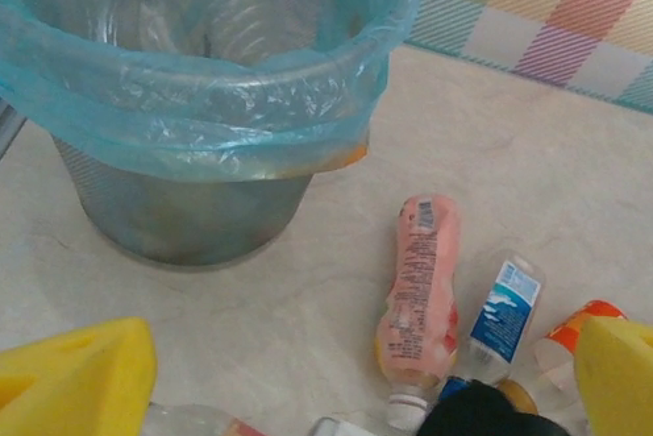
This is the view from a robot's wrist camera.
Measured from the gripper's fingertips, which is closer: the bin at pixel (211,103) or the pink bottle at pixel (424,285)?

the bin

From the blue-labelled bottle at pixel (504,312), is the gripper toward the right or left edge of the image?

left

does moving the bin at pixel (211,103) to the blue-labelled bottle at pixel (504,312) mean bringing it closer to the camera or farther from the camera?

farther

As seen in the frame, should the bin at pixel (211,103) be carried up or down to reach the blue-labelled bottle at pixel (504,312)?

down

